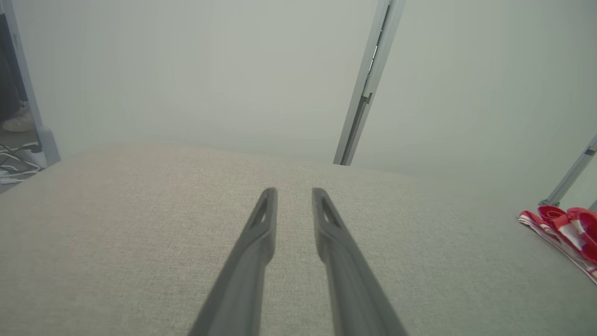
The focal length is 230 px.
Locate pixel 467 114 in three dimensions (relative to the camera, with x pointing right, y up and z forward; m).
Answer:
(0.571, 0.157, 0.757)

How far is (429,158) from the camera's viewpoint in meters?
0.823

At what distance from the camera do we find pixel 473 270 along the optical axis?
10.74 inches

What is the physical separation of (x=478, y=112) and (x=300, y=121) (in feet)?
1.972

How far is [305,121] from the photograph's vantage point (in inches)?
28.40

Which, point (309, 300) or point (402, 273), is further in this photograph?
point (402, 273)

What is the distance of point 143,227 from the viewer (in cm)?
25.0

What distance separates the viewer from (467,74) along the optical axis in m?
0.699

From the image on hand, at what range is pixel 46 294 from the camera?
172 millimetres

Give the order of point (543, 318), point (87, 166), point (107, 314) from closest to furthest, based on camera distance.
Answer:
point (107, 314) < point (543, 318) < point (87, 166)

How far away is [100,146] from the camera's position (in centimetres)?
41.0

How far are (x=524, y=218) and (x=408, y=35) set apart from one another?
1.735ft

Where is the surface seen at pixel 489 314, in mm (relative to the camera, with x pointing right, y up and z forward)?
(198, -158, 226)

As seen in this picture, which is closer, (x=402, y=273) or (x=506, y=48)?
(x=402, y=273)

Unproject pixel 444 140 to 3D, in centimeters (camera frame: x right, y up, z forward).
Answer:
(51.5, 7.2, 79.5)

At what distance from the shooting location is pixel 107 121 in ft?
2.198

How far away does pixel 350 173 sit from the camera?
46.3cm

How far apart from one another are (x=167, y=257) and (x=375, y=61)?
68.5cm

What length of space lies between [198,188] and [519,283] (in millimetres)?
434

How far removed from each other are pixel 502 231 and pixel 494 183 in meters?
0.686

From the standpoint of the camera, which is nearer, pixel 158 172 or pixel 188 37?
pixel 158 172

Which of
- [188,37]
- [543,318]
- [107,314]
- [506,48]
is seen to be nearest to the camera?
[107,314]

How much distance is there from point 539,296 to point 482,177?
0.757 metres
